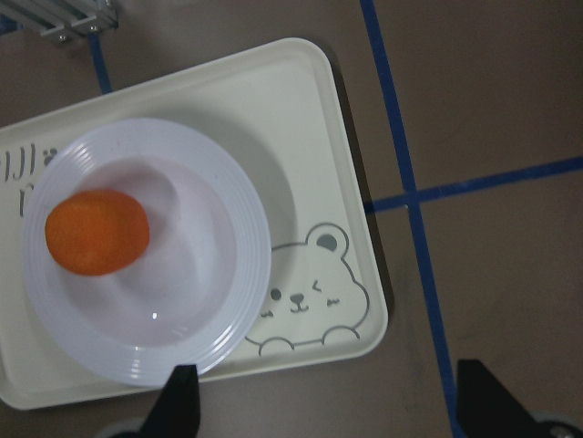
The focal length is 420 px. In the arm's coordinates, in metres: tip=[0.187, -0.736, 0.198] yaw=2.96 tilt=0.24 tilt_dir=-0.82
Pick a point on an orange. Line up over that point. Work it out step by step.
Orange: at (97, 230)
Going straight down, the gripper lands at: (354, 300)
Offset right in the image: about -0.186 m
Offset up in the image: about 0.061 m
Image right, in the arm's axes = (cos(yaw), sin(yaw)) = (cos(2.96), sin(2.96)) = (-0.984, 0.181)
Image up, in the arm's axes = (-sin(yaw), cos(yaw)) = (-0.181, -0.984)
Move = offset right * image right + offset up * image up = -0.186 * (-0.984, 0.181) + 0.061 * (-0.181, -0.984) = (0.172, -0.094) m
Target = tip + move = (0.187, -0.736) + (0.172, -0.094) = (0.359, -0.830) m
Distance to move = sqrt(0.172^2 + (-0.094)^2) = 0.196 m
Lined up before moving (within 0.02 m)? 0.196 >= 0.02, so no
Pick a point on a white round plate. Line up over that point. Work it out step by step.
White round plate: at (183, 305)
Going straight down, the gripper lands at: (354, 300)
Offset right in the image: about -0.151 m
Offset up in the image: about -0.005 m
Image right, in the arm's axes = (cos(yaw), sin(yaw)) = (cos(2.96), sin(2.96)) = (-0.984, 0.181)
Image up, in the arm's axes = (-sin(yaw), cos(yaw)) = (-0.181, -0.984)
Move = offset right * image right + offset up * image up = -0.151 * (-0.984, 0.181) + (-0.005) * (-0.181, -0.984) = (0.149, -0.022) m
Target = tip + move = (0.187, -0.736) + (0.149, -0.022) = (0.336, -0.758) m
Distance to move = sqrt(0.149^2 + (-0.022)^2) = 0.151 m
Lined up before moving (within 0.02 m)? 0.151 >= 0.02, so no
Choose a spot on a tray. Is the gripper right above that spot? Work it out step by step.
Tray: at (264, 100)
Going straight down, the gripper lands at: (354, 300)
Offset right in the image: about -0.070 m
Offset up in the image: about 0.168 m
Image right, in the arm's axes = (cos(yaw), sin(yaw)) = (cos(2.96), sin(2.96)) = (-0.984, 0.181)
Image up, in the arm's axes = (-sin(yaw), cos(yaw)) = (-0.181, -0.984)
Move = offset right * image right + offset up * image up = -0.070 * (-0.984, 0.181) + 0.168 * (-0.181, -0.984) = (0.038, -0.178) m
Target = tip + move = (0.187, -0.736) + (0.038, -0.178) = (0.225, -0.914) m
Distance to move = sqrt(0.038^2 + (-0.178)^2) = 0.182 m
Lined up (within 0.02 m)? 0.182 >= 0.02, so no
